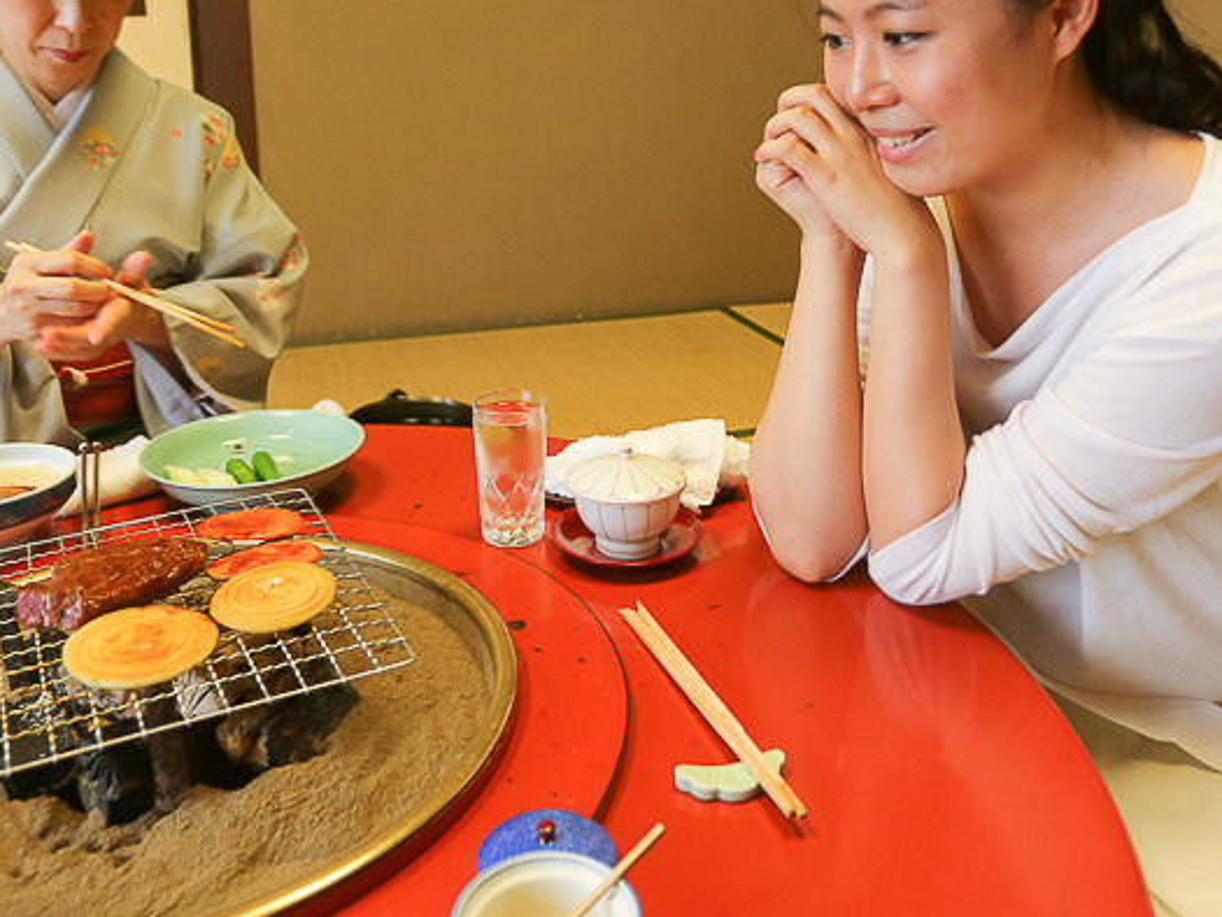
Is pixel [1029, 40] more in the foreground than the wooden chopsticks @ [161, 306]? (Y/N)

Y

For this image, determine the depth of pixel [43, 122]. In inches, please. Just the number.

55.7

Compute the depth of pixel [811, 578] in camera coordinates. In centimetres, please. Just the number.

95.2

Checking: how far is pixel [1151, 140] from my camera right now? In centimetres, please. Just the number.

103.4

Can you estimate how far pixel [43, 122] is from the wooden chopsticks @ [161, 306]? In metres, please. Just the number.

0.355

